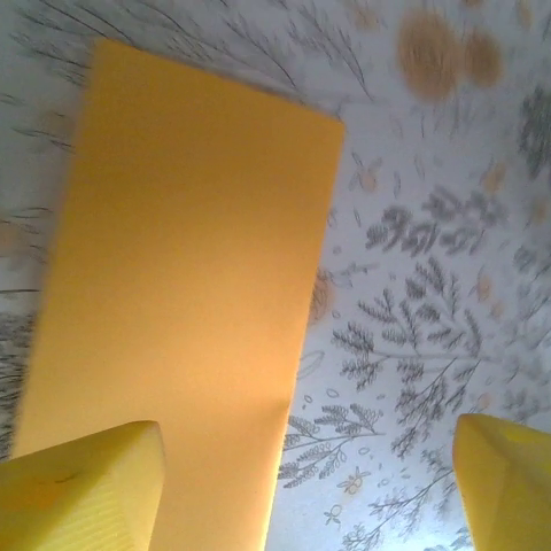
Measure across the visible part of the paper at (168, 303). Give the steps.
Real span ≈ 10.0 cm
Edge pixels: (47, 280), (304, 329)
Apparent span = √((304 - 47)² + (329 - 280)²) = 262 px
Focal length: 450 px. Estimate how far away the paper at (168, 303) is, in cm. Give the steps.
Depth = focal length × real span / apparent span = 450 × 10.0 / 262 = 17.2 cm
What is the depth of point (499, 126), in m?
0.261
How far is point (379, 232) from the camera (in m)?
0.220
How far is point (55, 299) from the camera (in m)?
0.151
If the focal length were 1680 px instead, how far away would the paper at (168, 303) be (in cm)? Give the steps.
Depth = focal length × real span / apparent span = 1680 × 10.0 / 262 = 64.1 cm
